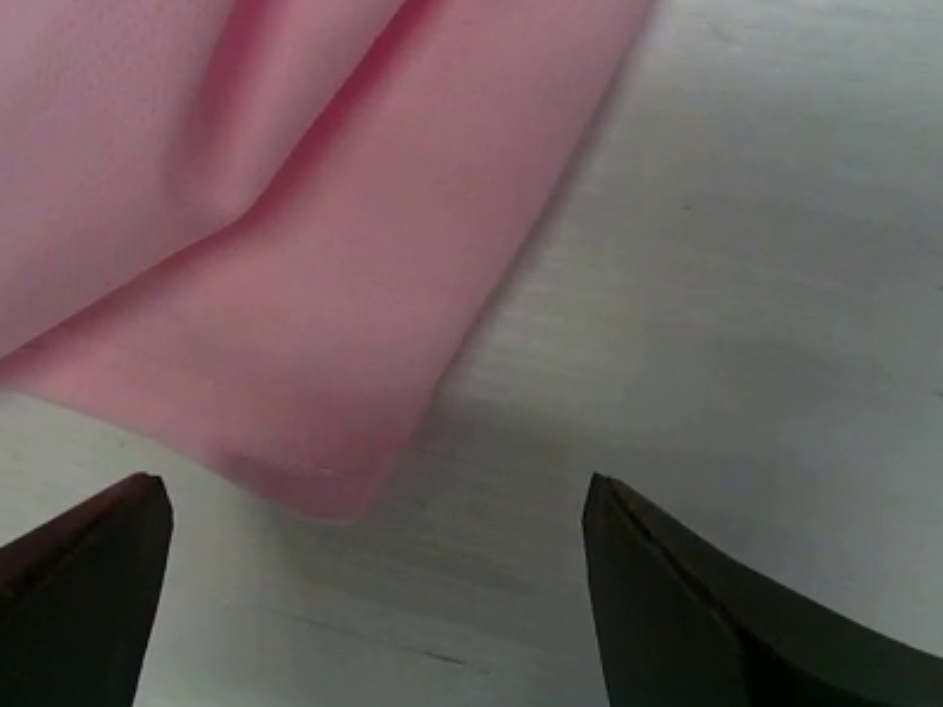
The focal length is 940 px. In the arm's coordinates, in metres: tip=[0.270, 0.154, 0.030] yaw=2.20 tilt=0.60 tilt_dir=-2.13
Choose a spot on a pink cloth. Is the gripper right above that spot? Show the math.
Pink cloth: at (215, 94)
Going straight down, the gripper lands at: (405, 454)
Error right in the image: about -0.030 m
Error up in the image: about 0.061 m
Image right, in the arm's axes = (cos(yaw), sin(yaw)) = (cos(2.20), sin(2.20)) = (-0.589, 0.808)
Image up, in the arm's axes = (-sin(yaw), cos(yaw)) = (-0.808, -0.589)
Move = error right * image right + error up * image up = -0.030 * (-0.589, 0.808) + 0.061 * (-0.808, -0.589) = (-0.032, -0.060) m
New position = tip + move = (0.270, 0.154) + (-0.032, -0.060) = (0.238, 0.094) m
Length of the move = sqrt((-0.032)^2 + (-0.060)^2) = 0.068 m
Lined up (within 0.02 m)? 0.068 >= 0.02, so no
